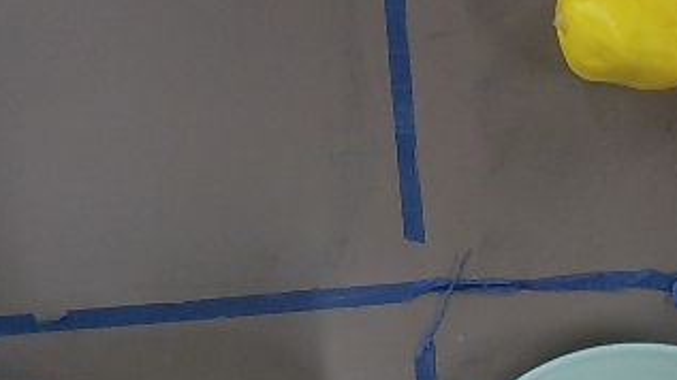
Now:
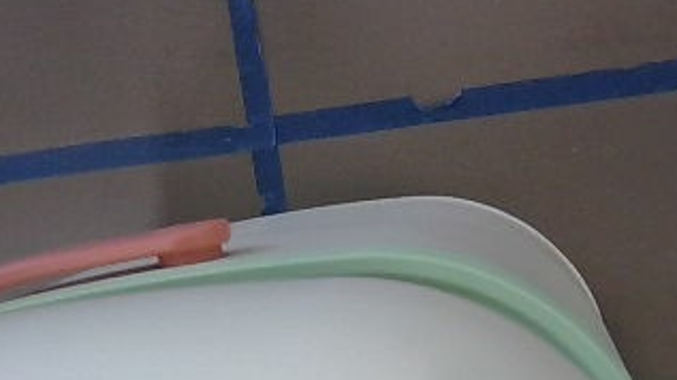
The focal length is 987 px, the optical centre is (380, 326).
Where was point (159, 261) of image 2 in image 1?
out of view
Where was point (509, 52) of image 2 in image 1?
[99, 288]
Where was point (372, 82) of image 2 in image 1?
[6, 302]
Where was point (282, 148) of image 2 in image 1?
out of view
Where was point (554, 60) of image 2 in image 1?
[129, 295]
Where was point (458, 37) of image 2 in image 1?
[64, 276]
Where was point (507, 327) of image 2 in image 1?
out of view
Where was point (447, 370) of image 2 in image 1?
out of view
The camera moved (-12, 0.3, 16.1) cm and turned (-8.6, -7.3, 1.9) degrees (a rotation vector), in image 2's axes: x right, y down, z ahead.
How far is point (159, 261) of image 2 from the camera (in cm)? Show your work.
Match in image 1: out of view, so can't triangulate
Estimated depth ≈ 21.5 cm
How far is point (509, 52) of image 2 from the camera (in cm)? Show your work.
Match in image 1: (99, 288)
Lens distortion: small
Without the rotation = (99, 288) rotated by (8.6, 7.3, -1.9) degrees = (224, 148)
Parallax in x = 224 - 509 = -285 px
Pixels from centre = 224 - 380 = -156 px
Depth = (focal length · move right - pixels from centre · move ahead) / parallax = (987 · (-12) - (-156) · 16.1) / (-285) = (-11844 - (-2511.6)) / (-285) = -9332.4 / (-285) = 32.7 cm
